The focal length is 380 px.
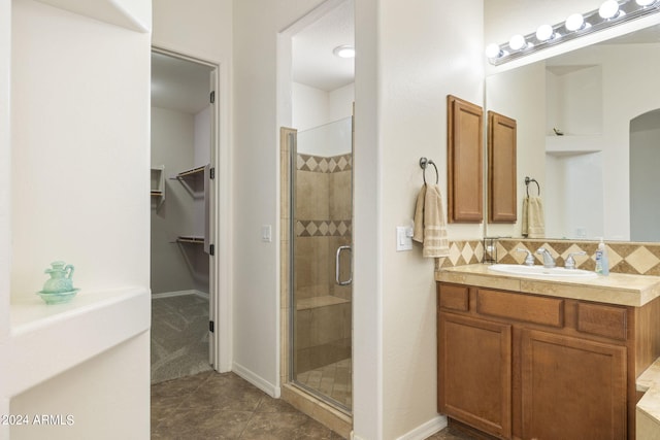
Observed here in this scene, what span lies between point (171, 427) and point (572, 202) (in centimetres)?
269

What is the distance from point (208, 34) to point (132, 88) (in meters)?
1.90

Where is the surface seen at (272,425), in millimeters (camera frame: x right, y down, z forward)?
(-335, 1200, 2246)

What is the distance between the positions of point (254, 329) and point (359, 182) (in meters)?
1.49

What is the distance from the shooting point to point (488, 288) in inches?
78.4

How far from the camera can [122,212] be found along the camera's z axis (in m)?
1.36

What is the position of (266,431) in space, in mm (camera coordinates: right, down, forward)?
(-359, 1196, 2174)

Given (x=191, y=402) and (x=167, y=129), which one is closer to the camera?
(x=191, y=402)

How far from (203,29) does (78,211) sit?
2247 mm

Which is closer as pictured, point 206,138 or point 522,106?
point 522,106

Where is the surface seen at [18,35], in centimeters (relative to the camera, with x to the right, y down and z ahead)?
(-92, -54, 113)

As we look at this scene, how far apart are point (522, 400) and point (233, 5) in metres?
3.38

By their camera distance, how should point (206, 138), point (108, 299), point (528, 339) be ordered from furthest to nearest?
point (206, 138) > point (528, 339) > point (108, 299)

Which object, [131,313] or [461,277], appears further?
[461,277]

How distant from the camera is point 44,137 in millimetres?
1188

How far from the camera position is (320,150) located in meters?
2.67

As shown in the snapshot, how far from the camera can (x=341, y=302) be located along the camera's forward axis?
257 centimetres

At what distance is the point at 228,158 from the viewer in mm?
3078

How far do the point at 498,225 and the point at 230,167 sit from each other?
6.73 feet

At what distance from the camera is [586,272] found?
204 centimetres

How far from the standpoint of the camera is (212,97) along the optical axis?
3.09 m

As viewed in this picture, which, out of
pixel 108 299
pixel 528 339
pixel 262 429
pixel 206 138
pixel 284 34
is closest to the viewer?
pixel 108 299

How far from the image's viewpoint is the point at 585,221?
2225 millimetres
